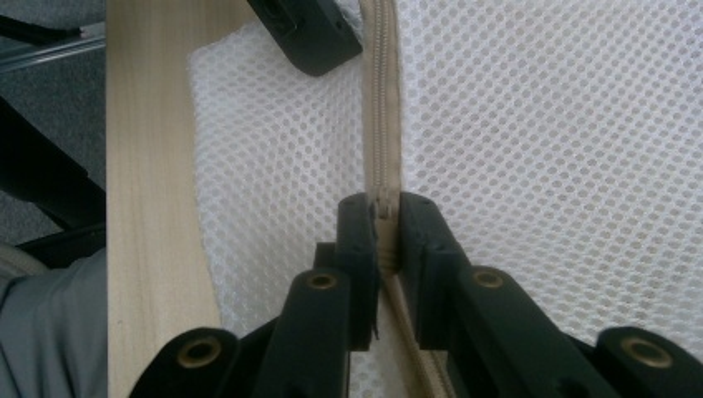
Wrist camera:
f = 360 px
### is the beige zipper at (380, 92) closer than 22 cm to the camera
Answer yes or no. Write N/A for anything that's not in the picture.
yes

